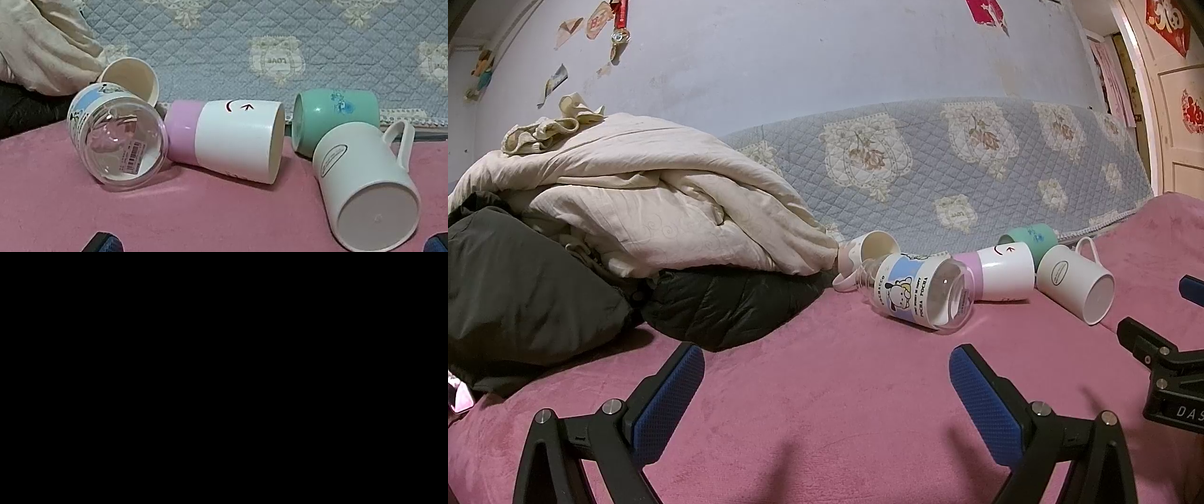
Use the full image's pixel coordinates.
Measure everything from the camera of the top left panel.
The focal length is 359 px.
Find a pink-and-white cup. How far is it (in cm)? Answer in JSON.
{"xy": [229, 141], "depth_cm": 31.0}
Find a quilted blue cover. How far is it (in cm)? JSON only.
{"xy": [334, 0], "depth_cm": 57.8}
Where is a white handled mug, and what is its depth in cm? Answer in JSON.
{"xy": [369, 190], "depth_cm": 25.4}
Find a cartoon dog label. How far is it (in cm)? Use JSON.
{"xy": [92, 100], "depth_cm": 28.2}
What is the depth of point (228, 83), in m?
0.55
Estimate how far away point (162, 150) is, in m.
0.31
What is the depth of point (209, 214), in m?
0.28
